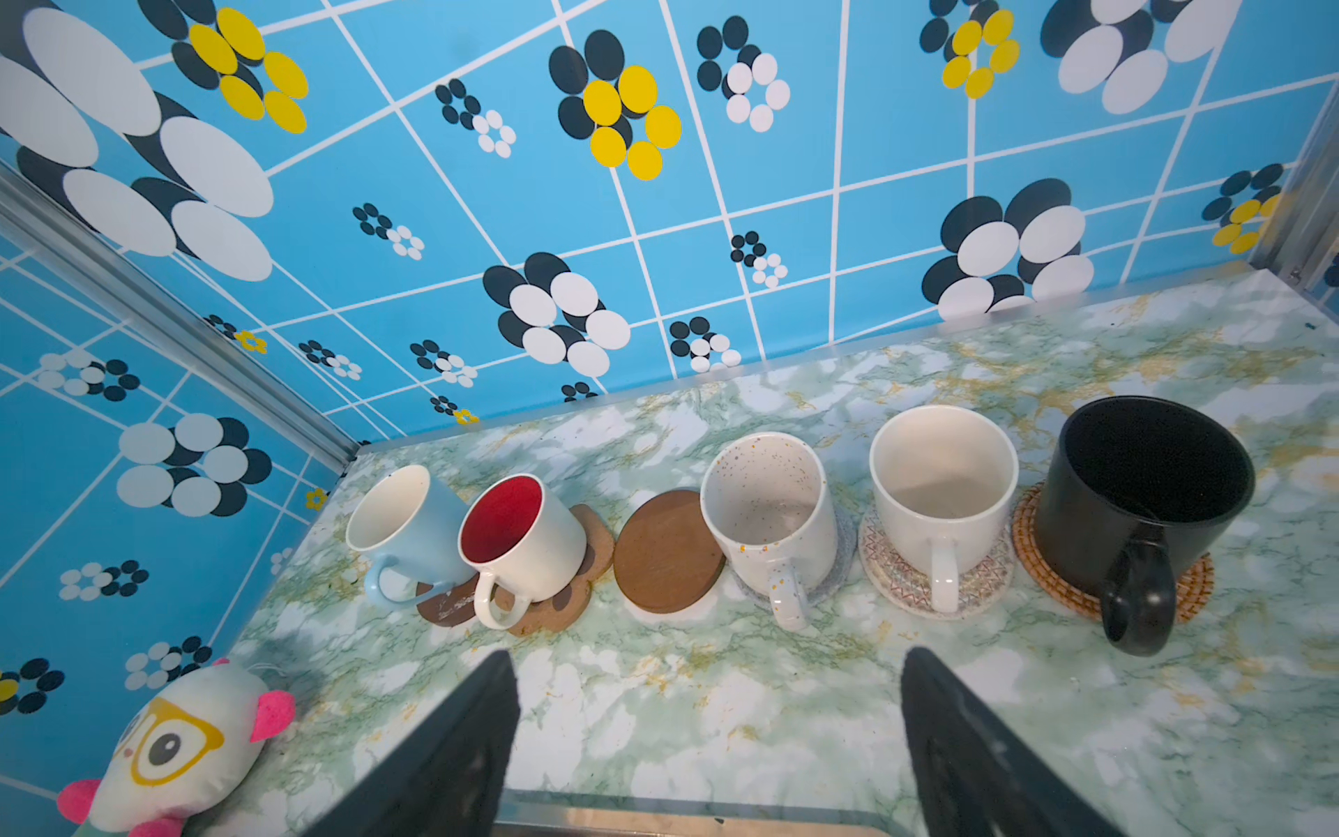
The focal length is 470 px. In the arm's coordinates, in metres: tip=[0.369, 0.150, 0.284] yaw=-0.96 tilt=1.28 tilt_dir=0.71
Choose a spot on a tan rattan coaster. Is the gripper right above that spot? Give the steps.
Tan rattan coaster: pixel (1062, 591)
Going straight down, the gripper lands: below the image
Offset right in the image ~ 0.172 m
Offset up in the image ~ 0.117 m
Image right, in the arm's axes = (cos(yaw), sin(yaw)) = (cos(-0.96), sin(-0.96)) = (0.574, -0.819)
Image up, in the arm's axes = (-sin(yaw), cos(yaw)) = (0.819, 0.574)
Move = offset right * image right + offset up * image up = 0.172 * (0.574, -0.819) + 0.117 * (0.819, 0.574) = (0.195, -0.074) m
Goal = tip + move = (0.369, 0.150) + (0.195, -0.074) = (0.564, 0.076) m
Distance to move = sqrt(0.195**2 + (-0.074)**2) = 0.209 m
Lined up (within 0.02 m)? 0.209 >= 0.02, so no
